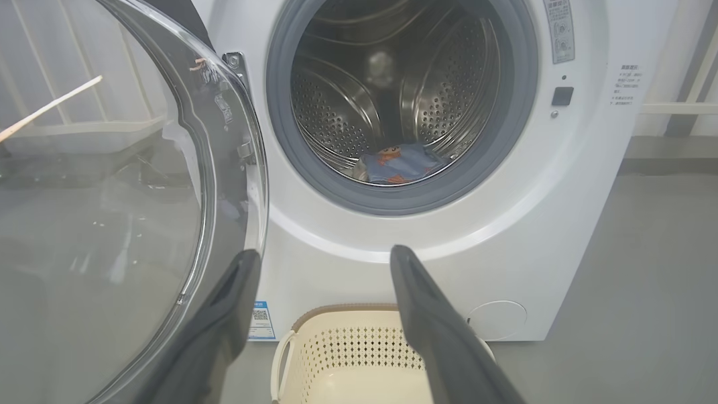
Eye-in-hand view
**Question:** In terms of distance to the camera, which is greater: pixel (x=610, y=106) or pixel (x=377, y=172)?
**Answer:** pixel (x=377, y=172)

**Question:** is pixel (x=365, y=194) further away than 1 m from cam
(Y/N)
**Answer:** N

**Question:** Does pixel (x=154, y=76) appear deeper in the image than pixel (x=391, y=217)? (Y/N)
**Answer:** N

**Question:** What's the z-distance of pixel (x=321, y=246) from the camera? I need it in m.
**Answer:** ~0.503 m

**Question:** How far is pixel (x=408, y=386) from where the picture was taken? I need it in m.
**Answer:** ~0.562 m

**Question:** Estimate the true distance between pixel (x=154, y=76) and pixel (x=408, y=386). I need it in m.
**Answer:** ~0.574 m

